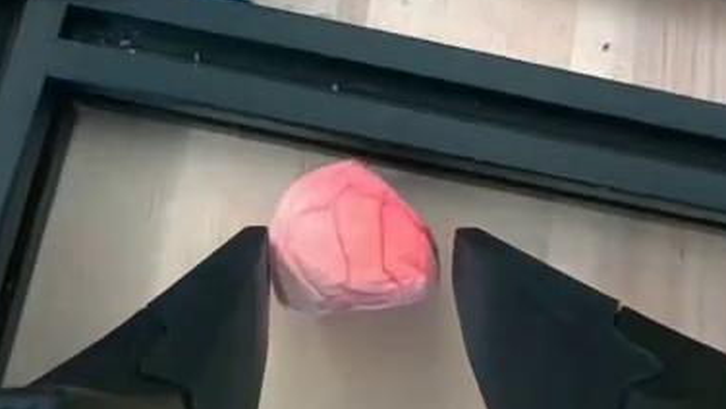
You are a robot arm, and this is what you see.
### Which is nearer in depth, pixel (607, 342) or pixel (271, 355)?
Pixel (607, 342) and pixel (271, 355) differ in depth, and the closer of them is pixel (607, 342).

### Which is nearer in depth, pixel (549, 406) or the pink fruit near (352, 244)?
Pixel (549, 406) and the pink fruit near (352, 244) differ in depth, and the closer of them is pixel (549, 406).

### Which is nearer in depth, pixel (24, 14) or pixel (340, 342)?
Pixel (24, 14) and pixel (340, 342) differ in depth, and the closer of them is pixel (24, 14).

### Let me know whether pixel (558, 188) is farther from the camera than 55mm.
Yes

### Could you tell me how far apart the pink fruit near (352, 244) and pixel (271, 355) really are (mm)? No need to be exact.
The distance of the pink fruit near (352, 244) from pixel (271, 355) is about 30mm.

### Tell me the distance between the camera and pixel (248, 201). (in mm) No need to be exact.
By my estimate, pixel (248, 201) is 122mm from the camera.

